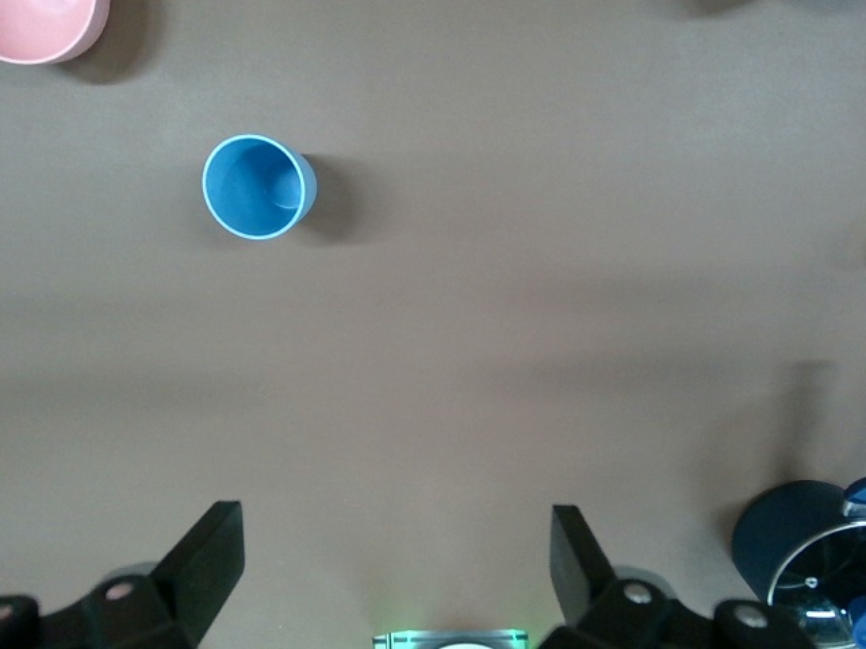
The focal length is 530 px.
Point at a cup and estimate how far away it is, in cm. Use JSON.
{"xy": [257, 181], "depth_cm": 48.8}
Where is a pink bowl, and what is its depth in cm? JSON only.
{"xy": [41, 30], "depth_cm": 45.1}
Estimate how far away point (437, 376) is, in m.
0.56
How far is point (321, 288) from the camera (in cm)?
53.0
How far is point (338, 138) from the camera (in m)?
0.49
